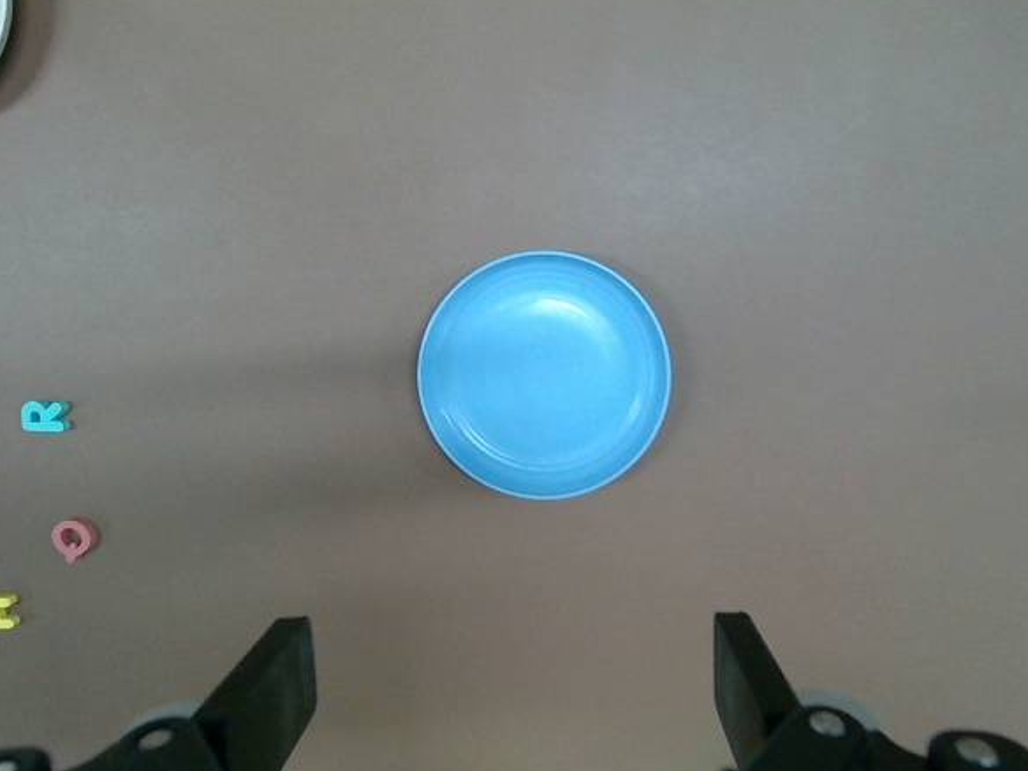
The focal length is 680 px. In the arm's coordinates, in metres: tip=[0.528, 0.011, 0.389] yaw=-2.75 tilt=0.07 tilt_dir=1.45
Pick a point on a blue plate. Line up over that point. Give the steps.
Blue plate: pixel (543, 354)
Going straight down, the gripper lands at: (557, 366)
Offset right in the picture ~ -0.011 m
Offset up in the picture ~ 0.010 m
Picture right, in the arm's axes = (cos(yaw), sin(yaw)) = (cos(-2.75), sin(-2.75)) = (-0.924, -0.382)
Picture up, in the arm's axes = (-sin(yaw), cos(yaw)) = (0.382, -0.924)
Move = offset right * picture right + offset up * picture up = -0.011 * (-0.924, -0.382) + 0.010 * (0.382, -0.924) = (0.014, -0.005) m
Goal = tip + move = (0.528, 0.011) + (0.014, -0.005) = (0.542, 0.006) m
Distance to move = sqrt(0.014**2 + (-0.005)**2) = 0.015 m
Already lined up (within 0.02 m)? 0.015 < 0.02, so yes
